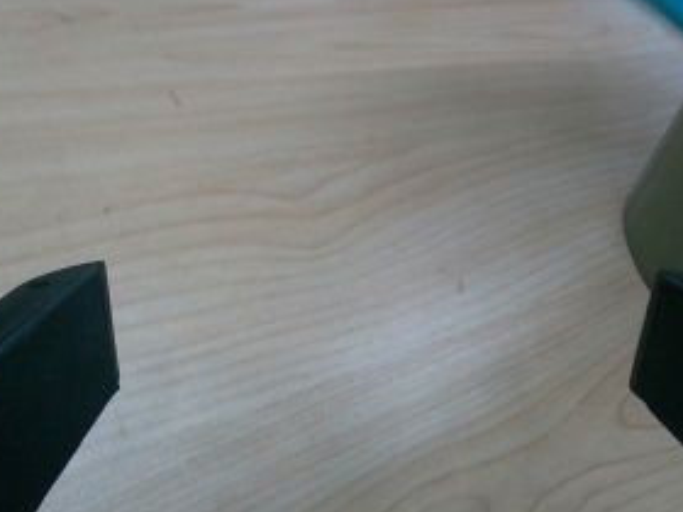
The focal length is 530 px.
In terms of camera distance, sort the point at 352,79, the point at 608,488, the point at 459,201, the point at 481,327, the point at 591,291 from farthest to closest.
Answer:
the point at 352,79 → the point at 459,201 → the point at 591,291 → the point at 481,327 → the point at 608,488

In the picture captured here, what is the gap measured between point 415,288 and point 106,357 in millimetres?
111

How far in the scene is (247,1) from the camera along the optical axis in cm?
30.4

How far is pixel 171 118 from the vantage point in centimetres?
21.7

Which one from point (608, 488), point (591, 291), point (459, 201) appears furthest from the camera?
point (459, 201)

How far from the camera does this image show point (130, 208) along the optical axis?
0.179m

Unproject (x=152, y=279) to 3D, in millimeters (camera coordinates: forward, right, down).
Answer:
(161, -58, 7)

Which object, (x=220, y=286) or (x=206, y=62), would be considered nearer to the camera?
(x=220, y=286)

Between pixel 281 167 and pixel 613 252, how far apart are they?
0.133 metres

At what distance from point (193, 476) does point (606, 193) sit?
20.3 cm

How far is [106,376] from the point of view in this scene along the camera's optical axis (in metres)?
0.088

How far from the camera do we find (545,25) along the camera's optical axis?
35.5 cm

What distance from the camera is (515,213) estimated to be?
21.4 centimetres

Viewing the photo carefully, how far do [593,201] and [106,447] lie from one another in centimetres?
20.7

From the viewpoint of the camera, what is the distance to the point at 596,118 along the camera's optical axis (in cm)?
28.0

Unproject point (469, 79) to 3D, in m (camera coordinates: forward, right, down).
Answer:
(0.286, 0.068, -0.094)

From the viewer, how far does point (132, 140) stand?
203 mm

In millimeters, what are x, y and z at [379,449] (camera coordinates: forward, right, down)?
(137, 10, 51)

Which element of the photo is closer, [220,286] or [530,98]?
[220,286]

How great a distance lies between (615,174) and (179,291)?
20.1 cm

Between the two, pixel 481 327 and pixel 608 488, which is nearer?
pixel 608 488

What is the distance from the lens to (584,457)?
0.481 ft

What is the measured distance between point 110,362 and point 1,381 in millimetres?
29
